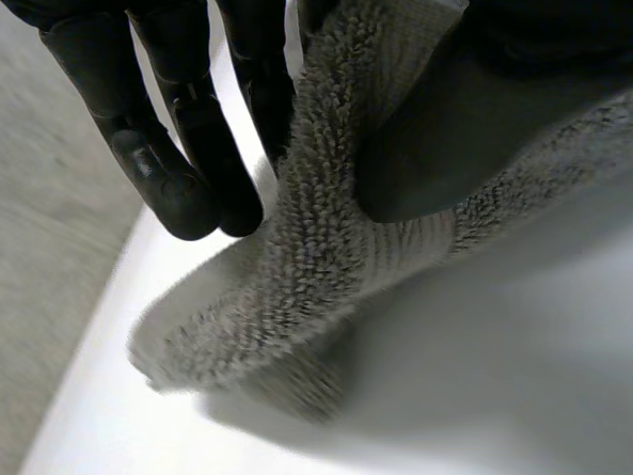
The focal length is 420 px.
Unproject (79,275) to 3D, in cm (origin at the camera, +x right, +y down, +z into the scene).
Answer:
(-38.2, 6.2, 66.4)

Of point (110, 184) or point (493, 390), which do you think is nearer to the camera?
point (493, 390)

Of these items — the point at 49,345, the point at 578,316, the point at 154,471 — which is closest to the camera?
the point at 578,316

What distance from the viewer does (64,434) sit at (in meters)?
0.501

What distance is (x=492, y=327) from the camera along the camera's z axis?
0.148 metres

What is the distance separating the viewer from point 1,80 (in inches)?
24.95

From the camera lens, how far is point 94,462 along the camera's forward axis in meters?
0.391

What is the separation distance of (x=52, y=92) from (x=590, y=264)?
0.793 m

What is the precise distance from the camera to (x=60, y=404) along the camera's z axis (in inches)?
22.78

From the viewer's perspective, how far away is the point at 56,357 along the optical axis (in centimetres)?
62.5

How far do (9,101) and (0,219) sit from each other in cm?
18.6

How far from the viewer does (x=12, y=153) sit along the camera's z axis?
2.065 ft

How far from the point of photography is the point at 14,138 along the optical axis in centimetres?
63.4

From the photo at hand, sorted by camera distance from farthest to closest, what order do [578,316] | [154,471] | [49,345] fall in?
[49,345], [154,471], [578,316]

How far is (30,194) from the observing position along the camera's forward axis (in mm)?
637

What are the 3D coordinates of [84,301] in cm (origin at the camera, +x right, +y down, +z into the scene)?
(-37.3, 10.3, 66.3)

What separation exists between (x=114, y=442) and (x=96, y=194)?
456 mm

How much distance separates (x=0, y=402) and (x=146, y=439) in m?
0.404

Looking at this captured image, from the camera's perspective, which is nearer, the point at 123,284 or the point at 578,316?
the point at 578,316

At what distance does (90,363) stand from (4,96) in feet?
1.415

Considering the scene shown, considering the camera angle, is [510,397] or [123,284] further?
[123,284]

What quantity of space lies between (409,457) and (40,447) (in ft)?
2.026

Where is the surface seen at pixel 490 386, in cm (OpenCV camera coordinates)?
(5.7, 4.9, 13.8)
